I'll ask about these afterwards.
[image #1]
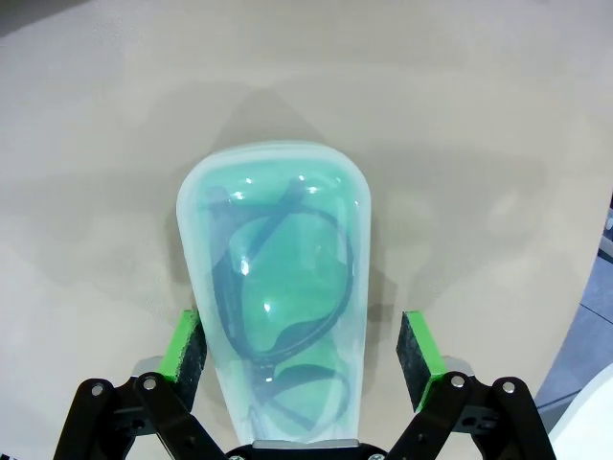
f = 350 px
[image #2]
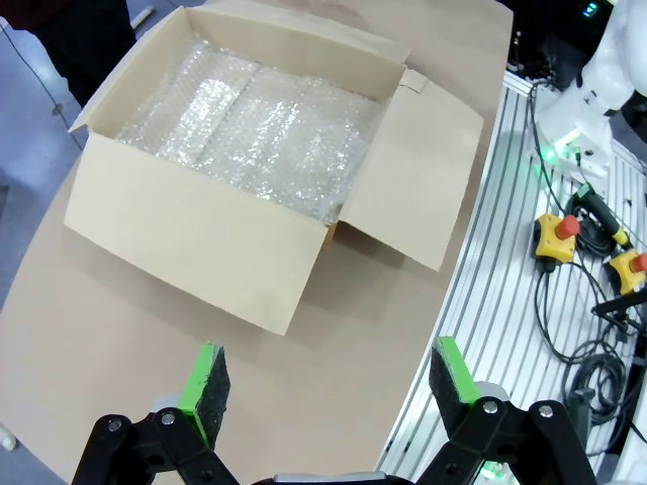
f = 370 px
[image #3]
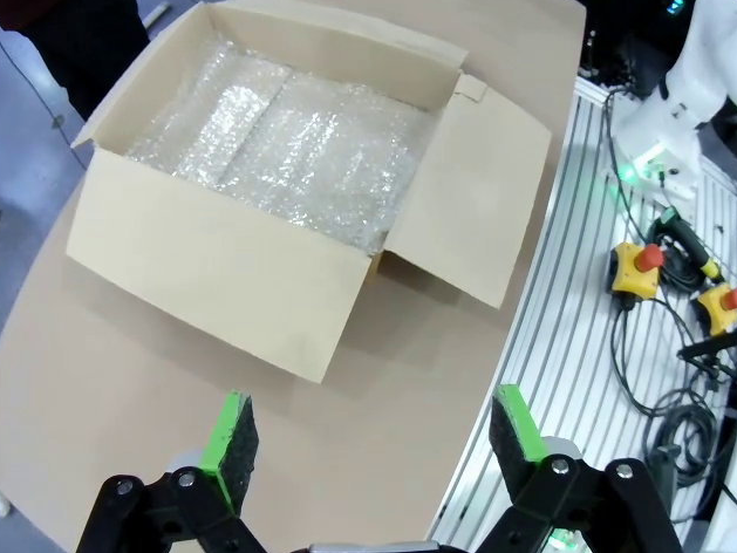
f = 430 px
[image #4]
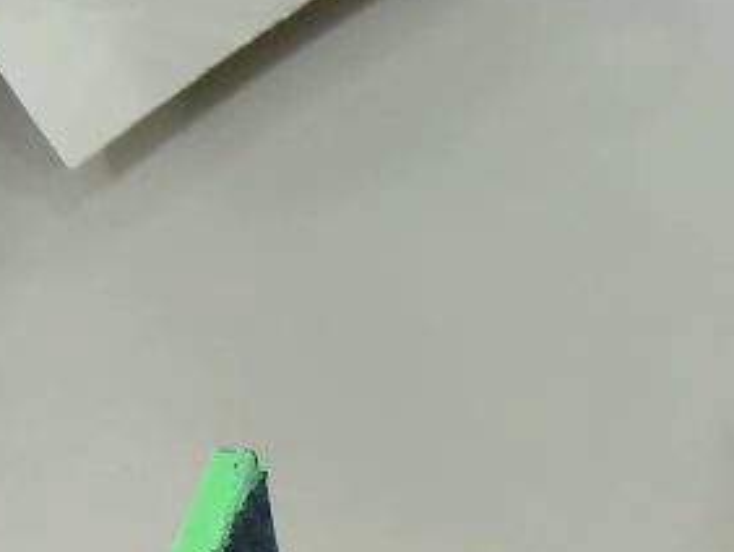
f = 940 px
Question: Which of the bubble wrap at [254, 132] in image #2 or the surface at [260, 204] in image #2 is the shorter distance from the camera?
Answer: the surface at [260, 204] in image #2

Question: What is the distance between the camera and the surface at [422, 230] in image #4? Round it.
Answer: roughly 16in

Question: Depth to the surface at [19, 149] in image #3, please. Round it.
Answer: roughly 57in

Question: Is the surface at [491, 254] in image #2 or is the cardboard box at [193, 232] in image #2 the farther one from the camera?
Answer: the surface at [491, 254] in image #2

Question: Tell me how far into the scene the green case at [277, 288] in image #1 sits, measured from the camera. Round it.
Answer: roughly 5in

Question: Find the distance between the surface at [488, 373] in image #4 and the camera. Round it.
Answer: roughly 16in

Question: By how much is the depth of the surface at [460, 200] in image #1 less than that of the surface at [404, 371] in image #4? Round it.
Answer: 11in

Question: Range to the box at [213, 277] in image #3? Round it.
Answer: roughly 15in

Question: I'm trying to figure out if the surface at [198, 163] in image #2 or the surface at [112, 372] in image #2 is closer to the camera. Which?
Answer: the surface at [112, 372] in image #2

